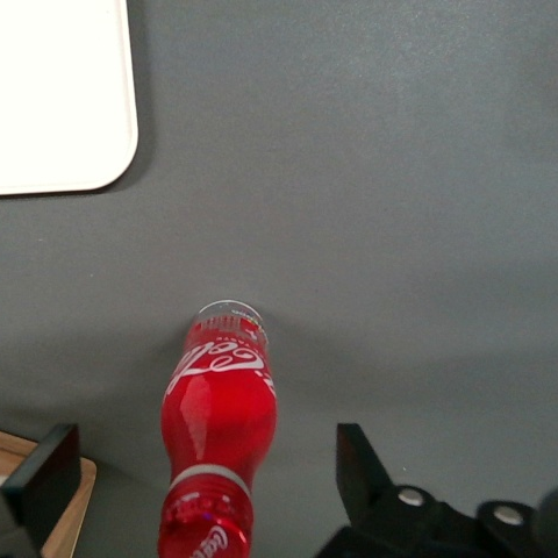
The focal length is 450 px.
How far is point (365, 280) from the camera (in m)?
0.296
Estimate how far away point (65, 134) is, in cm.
27.6
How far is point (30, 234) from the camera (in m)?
0.292
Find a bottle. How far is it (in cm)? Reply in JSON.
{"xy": [219, 409], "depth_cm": 17.5}
